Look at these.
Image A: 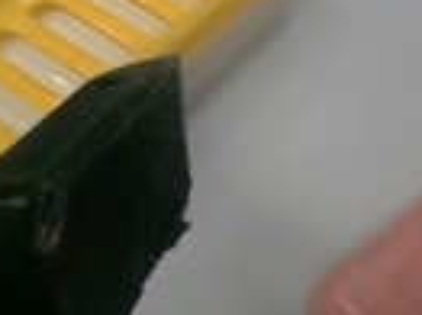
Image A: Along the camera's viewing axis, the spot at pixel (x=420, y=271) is 0.173 m out.
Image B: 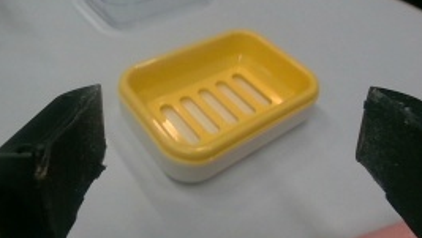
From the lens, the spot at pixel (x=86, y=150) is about 0.081 m away.
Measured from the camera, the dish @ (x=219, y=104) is 0.262 m away.
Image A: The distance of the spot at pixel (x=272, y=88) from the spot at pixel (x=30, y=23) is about 0.082 m.
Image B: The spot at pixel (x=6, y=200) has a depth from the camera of 0.064 m.
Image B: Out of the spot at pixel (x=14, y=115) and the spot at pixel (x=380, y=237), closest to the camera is the spot at pixel (x=380, y=237).
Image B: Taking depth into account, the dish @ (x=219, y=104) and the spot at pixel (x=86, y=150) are 0.185 m apart.
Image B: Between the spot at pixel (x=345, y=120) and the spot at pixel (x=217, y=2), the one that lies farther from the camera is the spot at pixel (x=217, y=2).
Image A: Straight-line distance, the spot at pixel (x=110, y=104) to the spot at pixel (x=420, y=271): 0.122 m.
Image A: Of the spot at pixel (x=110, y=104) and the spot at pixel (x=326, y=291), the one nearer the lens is the spot at pixel (x=110, y=104).
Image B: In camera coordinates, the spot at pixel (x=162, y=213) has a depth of 0.208 m.
